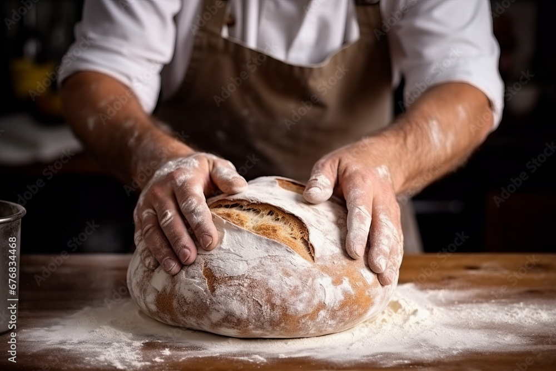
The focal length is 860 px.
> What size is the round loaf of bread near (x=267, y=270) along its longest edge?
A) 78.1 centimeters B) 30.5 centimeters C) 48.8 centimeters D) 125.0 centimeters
B) 30.5 centimeters
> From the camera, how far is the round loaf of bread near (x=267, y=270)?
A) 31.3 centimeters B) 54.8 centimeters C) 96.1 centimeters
C) 96.1 centimeters
